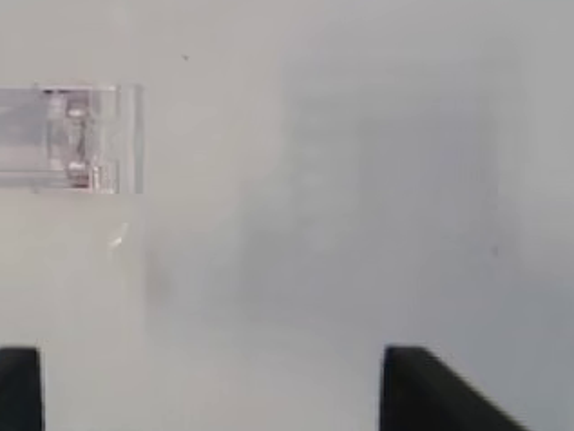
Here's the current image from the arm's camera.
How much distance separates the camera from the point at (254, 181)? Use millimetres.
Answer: 315 millimetres from the camera.
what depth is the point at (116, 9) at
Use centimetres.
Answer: 30.6 centimetres, roughly.
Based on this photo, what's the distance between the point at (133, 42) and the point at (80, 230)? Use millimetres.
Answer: About 69 millimetres.
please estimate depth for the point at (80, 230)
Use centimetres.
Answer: About 30.7 centimetres from the camera.
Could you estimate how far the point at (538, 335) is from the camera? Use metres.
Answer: Looks like 0.332 metres.
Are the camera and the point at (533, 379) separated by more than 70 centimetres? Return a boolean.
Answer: false
